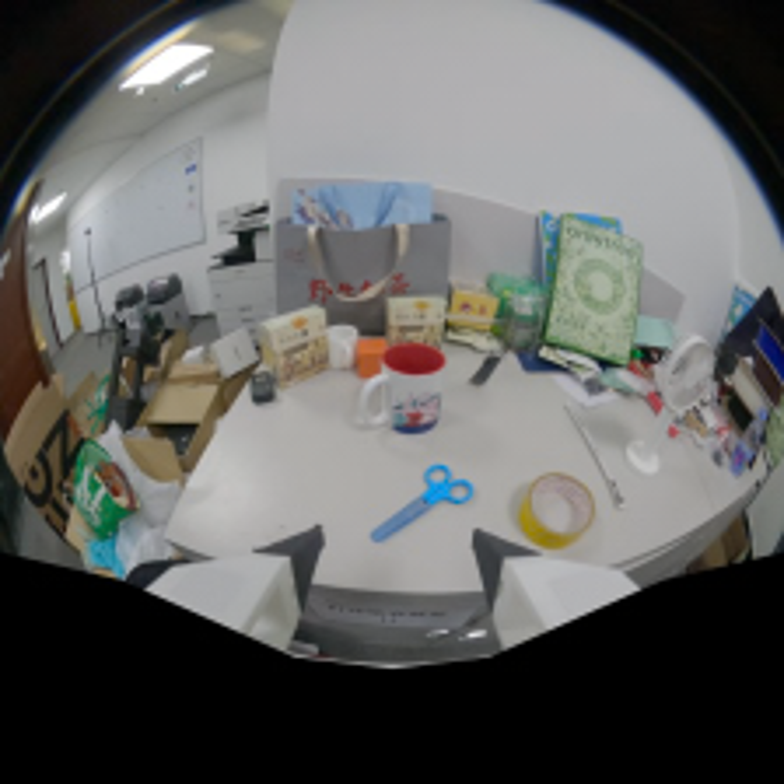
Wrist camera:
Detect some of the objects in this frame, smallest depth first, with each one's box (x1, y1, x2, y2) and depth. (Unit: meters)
1. yellow tape roll: [518, 472, 595, 550], 0.299 m
2. blue scissors: [371, 466, 472, 542], 0.329 m
3. white mug: [357, 343, 444, 434], 0.353 m
4. beige box: [259, 304, 329, 388], 0.457 m
5. orange cube: [357, 340, 388, 378], 0.464 m
6. green book: [542, 214, 644, 364], 0.492 m
7. gray paper bag: [276, 214, 452, 336], 0.495 m
8. white mug: [326, 326, 357, 371], 0.498 m
9. beige box: [385, 298, 448, 346], 0.506 m
10. green snack bag: [486, 273, 546, 336], 0.575 m
11. brown cardboard box: [136, 382, 224, 472], 0.714 m
12. brown cardboard box: [168, 360, 220, 385], 0.825 m
13. gray printer: [147, 273, 189, 332], 2.150 m

